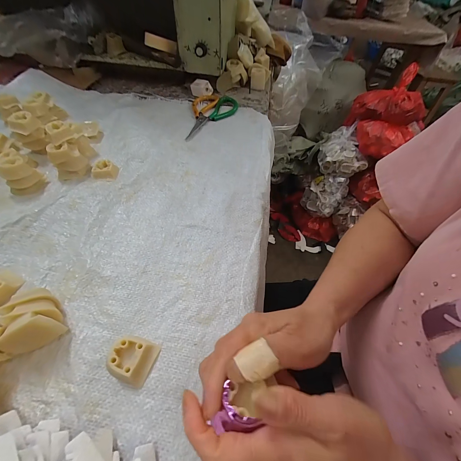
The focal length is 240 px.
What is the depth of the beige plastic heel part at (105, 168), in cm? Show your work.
Opposite edges: (91, 169), (119, 169)
True size across the view: about 4.6 cm
Size in the image = 119 - 91 = 28 px
Depth = focal length * true size / size in the image = 240 * 4.6 / 28 = 39.4 cm
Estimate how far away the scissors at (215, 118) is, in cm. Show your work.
Opposite edges: (185, 137), (238, 107)
True size across the view: about 13.4 cm
Size in the image = sqrt((238 - 185)^2 + (137 - 107)^2) = 61 px
Depth = focal length * true size / size in the image = 240 * 13.4 / 61 = 52.7 cm
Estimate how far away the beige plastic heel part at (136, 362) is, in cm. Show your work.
Opposite edges: (141, 338), (120, 381)
True size across the view: about 4.7 cm
Size in the image = sqrt((141 - 120)^2 + (381 - 338)^2) = 48 px
Depth = focal length * true size / size in the image = 240 * 4.7 / 48 = 23.5 cm
